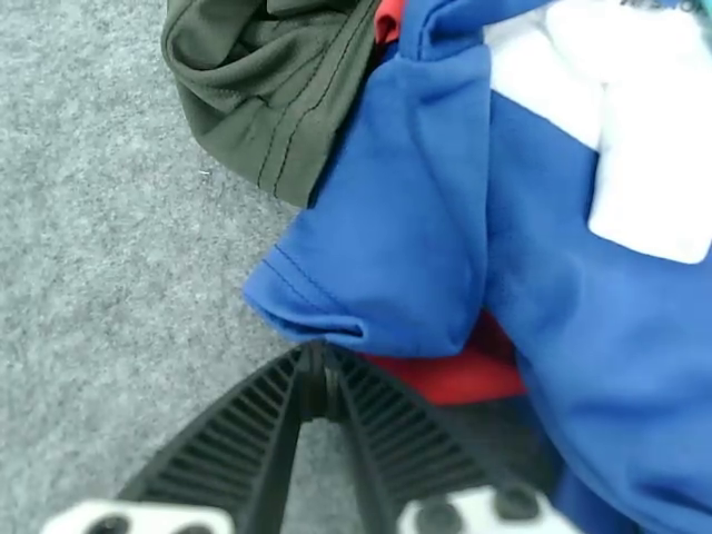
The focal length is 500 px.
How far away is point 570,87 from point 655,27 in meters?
0.022

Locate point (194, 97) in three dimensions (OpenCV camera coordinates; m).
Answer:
(-0.054, -0.057, 0.168)

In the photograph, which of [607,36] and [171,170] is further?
[171,170]

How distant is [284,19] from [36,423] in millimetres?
152

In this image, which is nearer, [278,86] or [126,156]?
[278,86]

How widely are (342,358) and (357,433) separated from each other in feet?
0.094

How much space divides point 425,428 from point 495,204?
0.059m

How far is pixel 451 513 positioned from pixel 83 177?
172 millimetres

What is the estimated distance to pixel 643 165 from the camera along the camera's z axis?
11.9 cm

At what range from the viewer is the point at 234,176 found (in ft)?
0.594

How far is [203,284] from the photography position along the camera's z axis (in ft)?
0.557

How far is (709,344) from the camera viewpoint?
0.111 meters

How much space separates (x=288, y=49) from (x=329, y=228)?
6.4 centimetres

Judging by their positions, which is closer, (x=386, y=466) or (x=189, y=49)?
(x=386, y=466)

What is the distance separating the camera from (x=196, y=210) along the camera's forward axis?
0.584ft

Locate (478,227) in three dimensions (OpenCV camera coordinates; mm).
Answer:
(30, -10, 121)

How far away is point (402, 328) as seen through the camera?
12.4cm

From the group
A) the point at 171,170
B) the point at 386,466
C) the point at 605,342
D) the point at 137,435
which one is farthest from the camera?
the point at 171,170

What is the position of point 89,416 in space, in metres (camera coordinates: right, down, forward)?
(-0.083, 0.047, 0.158)

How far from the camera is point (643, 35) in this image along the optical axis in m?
0.118

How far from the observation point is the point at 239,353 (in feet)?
0.531

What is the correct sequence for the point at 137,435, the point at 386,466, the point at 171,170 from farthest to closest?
the point at 171,170, the point at 137,435, the point at 386,466

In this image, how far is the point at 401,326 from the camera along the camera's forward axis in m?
0.124
